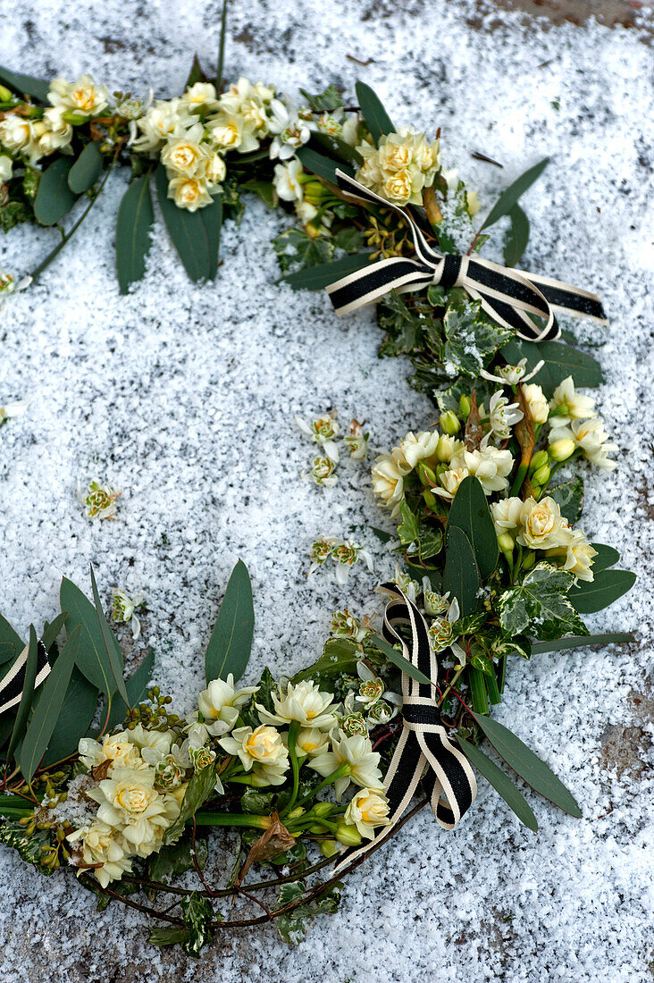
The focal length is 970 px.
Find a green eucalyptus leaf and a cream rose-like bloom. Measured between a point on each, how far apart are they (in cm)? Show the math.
Green eucalyptus leaf: at (49, 708), depth ≈ 58.3 cm
Cream rose-like bloom: at (135, 807), depth ≈ 55.7 cm
Gap across the image ≈ 7.6 cm
Depth gap = 58.3 - 55.7 = 2.6 cm
Distance = √(gap across the image² + depth gap²) = √(7.6² + 2.6²) = 8.0 cm
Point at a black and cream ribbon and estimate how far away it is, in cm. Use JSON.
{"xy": [420, 735], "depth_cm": 59.2}
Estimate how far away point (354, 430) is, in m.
0.681
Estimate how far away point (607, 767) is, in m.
0.621
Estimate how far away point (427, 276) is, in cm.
68.2
